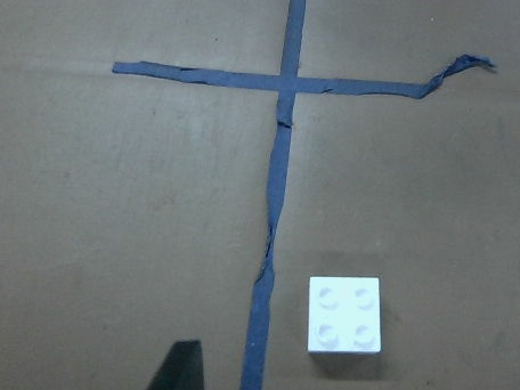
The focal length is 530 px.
The true width of the white block is 0.031 meters.
In this image, the depth of the white block is roughly 0.238 meters.
